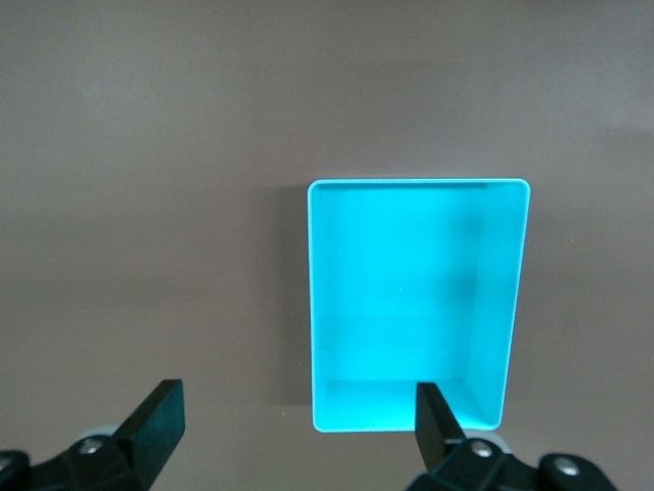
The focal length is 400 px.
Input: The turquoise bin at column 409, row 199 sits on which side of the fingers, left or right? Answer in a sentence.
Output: Relative to my fingers, the turquoise bin at column 409, row 199 is on my right.
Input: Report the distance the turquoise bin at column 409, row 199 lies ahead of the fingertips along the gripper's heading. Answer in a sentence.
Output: The turquoise bin at column 409, row 199 lies ahead of the gripper tips, along the gripper axis, by 14.8in.
